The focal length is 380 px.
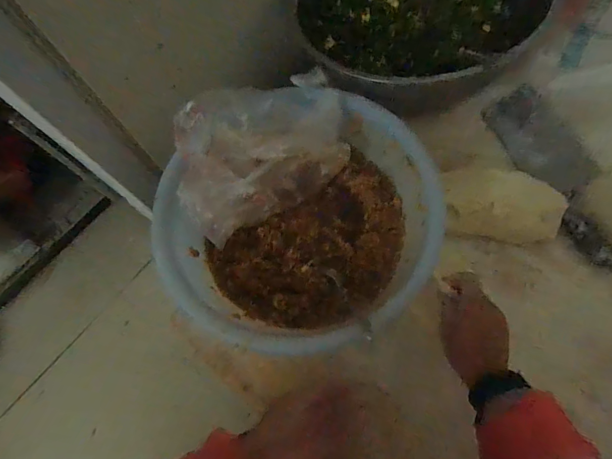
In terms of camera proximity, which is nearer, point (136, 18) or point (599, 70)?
point (136, 18)

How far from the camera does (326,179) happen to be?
1.737 ft

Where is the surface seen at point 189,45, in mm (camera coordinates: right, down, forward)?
(-170, -269, 553)

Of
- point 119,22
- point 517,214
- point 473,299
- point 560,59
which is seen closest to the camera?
point 473,299

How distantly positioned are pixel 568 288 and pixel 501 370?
0.615 ft

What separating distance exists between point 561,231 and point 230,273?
18.04 inches

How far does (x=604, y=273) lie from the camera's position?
0.496 meters

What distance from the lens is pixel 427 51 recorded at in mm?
614

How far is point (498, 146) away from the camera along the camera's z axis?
0.600 meters

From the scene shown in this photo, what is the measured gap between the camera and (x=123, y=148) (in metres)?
0.548

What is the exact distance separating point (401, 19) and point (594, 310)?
1.721ft

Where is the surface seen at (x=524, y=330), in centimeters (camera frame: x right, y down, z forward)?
(28.0, 12.9, 48.8)

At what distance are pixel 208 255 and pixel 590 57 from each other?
2.046 feet

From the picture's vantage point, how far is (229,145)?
49.8cm

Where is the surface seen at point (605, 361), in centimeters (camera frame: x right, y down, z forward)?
(36.0, 15.9, 45.9)

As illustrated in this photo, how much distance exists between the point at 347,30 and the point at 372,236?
1.231 feet

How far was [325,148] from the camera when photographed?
52.9cm

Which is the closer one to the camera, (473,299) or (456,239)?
(473,299)

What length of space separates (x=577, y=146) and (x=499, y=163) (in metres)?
0.102

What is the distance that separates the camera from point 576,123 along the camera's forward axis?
56.0 cm

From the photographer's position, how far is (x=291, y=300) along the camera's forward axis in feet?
1.605

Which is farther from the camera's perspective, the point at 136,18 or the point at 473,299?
the point at 136,18

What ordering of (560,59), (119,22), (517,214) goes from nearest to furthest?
(119,22) < (517,214) < (560,59)
